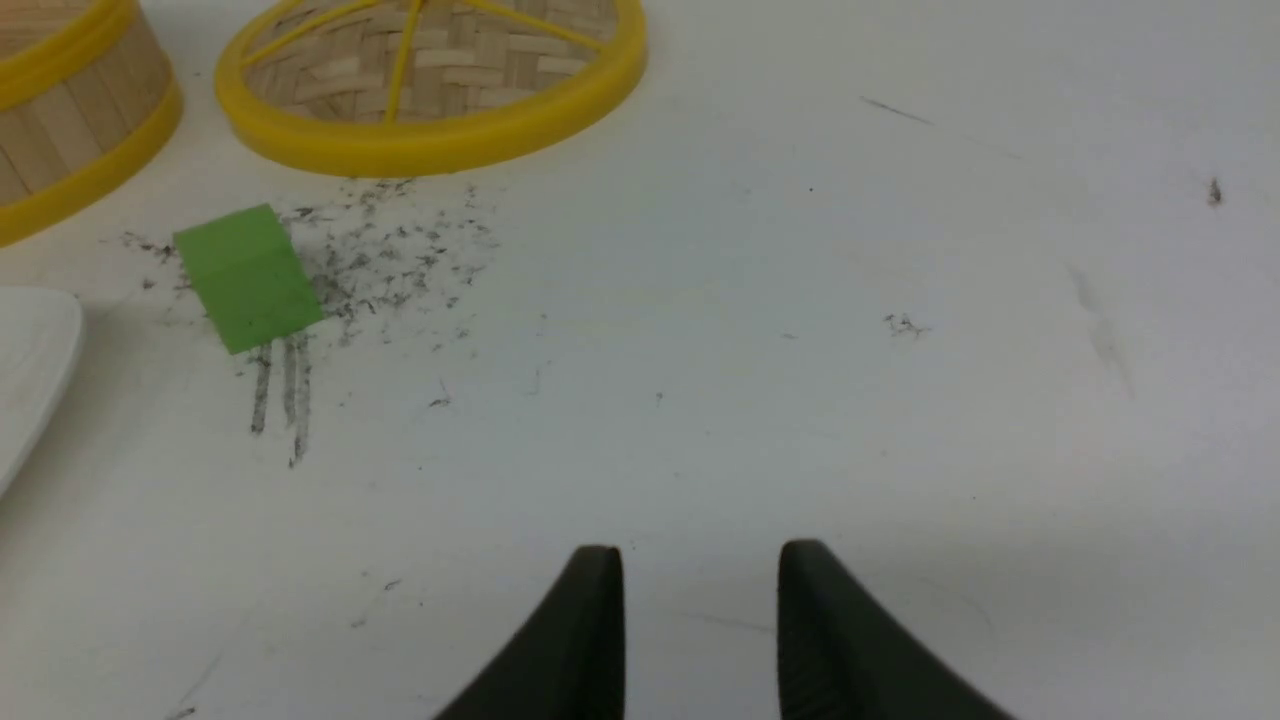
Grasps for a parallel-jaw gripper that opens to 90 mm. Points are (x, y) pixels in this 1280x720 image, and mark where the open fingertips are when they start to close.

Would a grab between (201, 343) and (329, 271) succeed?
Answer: Yes

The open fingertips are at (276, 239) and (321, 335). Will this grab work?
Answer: Yes

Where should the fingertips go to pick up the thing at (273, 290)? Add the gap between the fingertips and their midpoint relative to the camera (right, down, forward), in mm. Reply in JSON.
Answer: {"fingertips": [[181, 327], [333, 268]], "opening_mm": 56, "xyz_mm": [-147, -29, 335]}

